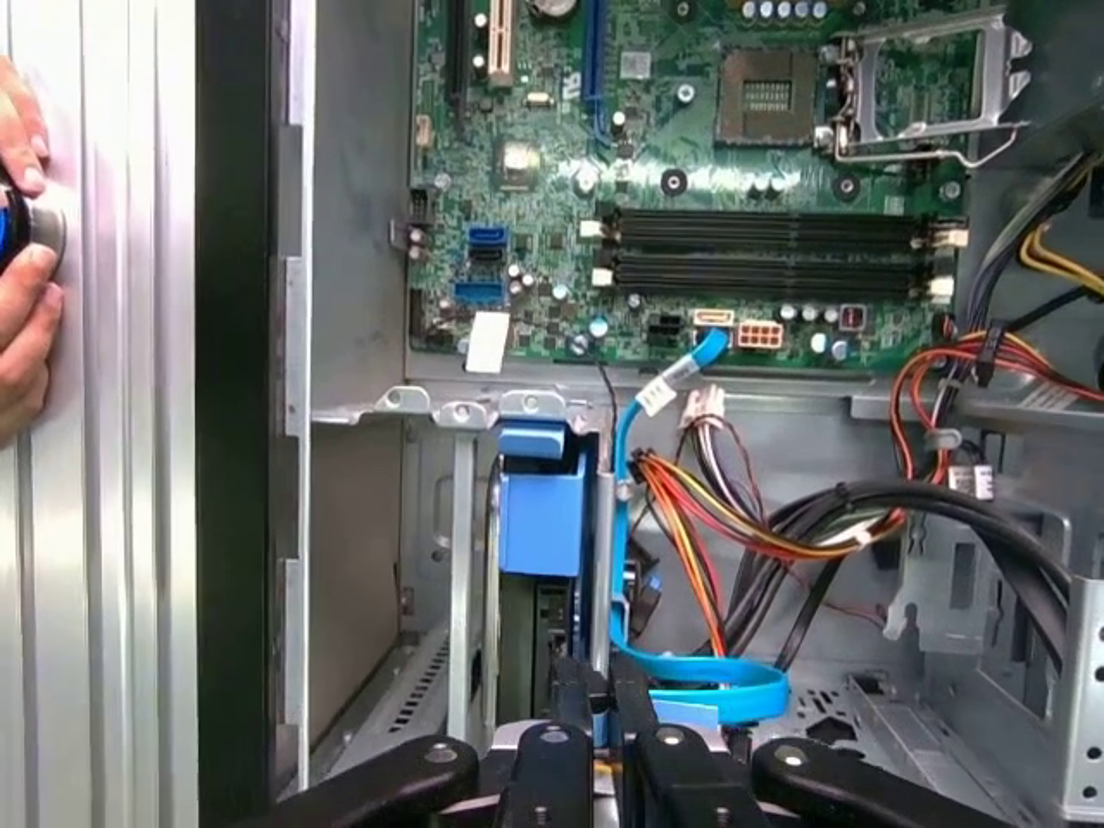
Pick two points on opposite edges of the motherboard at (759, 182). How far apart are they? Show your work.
True span ≈ 24.3 cm
Opposite edges: (410, 175), (966, 187)
Apparent span = √((966 - 410)² + (187 - 175)²) = 556 px
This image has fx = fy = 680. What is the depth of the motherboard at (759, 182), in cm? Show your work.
Depth = focal length × true span / apparent span = 680 × 24.3 / 556 = 29.7 cm
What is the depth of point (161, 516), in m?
0.357
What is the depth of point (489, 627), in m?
0.186
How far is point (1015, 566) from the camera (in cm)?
21.5
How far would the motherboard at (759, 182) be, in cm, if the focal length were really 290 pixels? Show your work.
Depth = focal length × true span / apparent span = 290 × 24.3 / 556 = 12.7 cm
